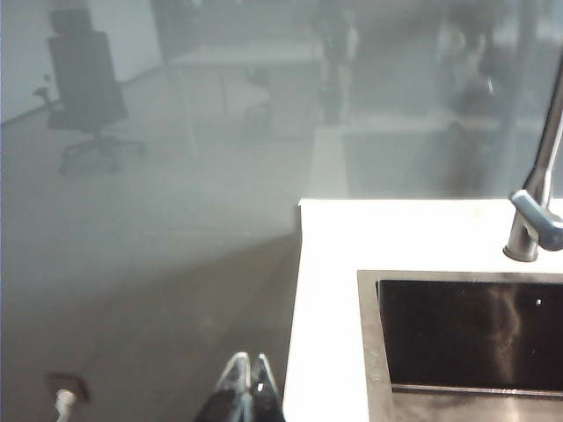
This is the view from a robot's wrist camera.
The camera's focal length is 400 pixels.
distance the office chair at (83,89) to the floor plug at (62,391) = 0.775 m.
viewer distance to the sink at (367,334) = 0.476 m.
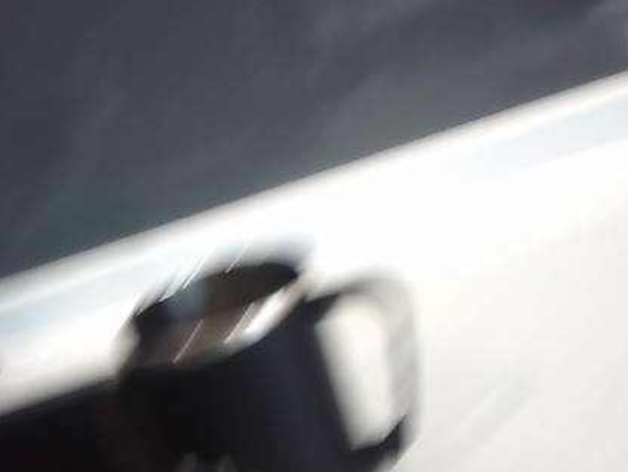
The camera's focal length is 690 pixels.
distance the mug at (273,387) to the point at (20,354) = 0.427 m.
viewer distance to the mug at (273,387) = 0.241 m.
